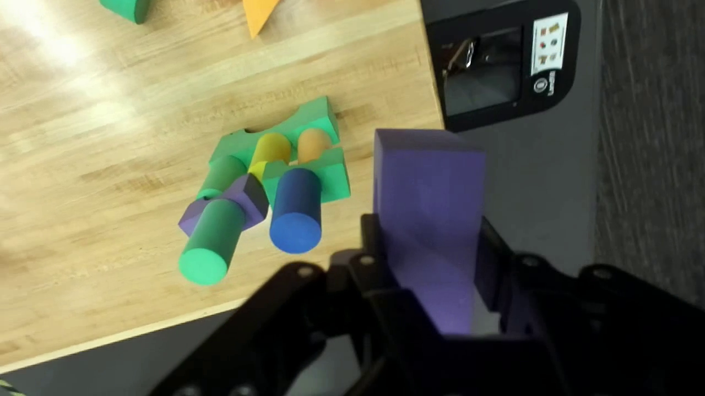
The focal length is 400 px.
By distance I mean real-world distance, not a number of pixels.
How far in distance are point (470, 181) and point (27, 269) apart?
2.485 ft

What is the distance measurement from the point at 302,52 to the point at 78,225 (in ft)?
1.391

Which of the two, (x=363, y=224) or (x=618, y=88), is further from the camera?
(x=618, y=88)

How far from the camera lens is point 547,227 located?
1752 mm

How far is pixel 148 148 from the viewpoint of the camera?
537 millimetres

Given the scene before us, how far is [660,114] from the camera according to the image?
1651 mm

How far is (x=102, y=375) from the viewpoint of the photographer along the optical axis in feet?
4.928

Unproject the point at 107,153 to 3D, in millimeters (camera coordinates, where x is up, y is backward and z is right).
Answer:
(60, -537, -325)

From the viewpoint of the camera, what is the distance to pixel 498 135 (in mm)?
1516

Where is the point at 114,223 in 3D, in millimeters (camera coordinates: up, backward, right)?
(-38, -603, -355)

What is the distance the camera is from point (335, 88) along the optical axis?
0.513 meters

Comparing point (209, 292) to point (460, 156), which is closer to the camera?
point (460, 156)

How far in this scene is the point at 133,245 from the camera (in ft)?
2.062

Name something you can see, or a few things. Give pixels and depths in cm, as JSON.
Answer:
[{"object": "purple block", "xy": [430, 193], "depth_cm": 14.7}]

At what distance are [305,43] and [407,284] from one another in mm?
400

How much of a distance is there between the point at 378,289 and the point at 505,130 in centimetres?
153.7

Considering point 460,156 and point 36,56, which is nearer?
point 460,156

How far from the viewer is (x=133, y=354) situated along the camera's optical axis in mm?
1467
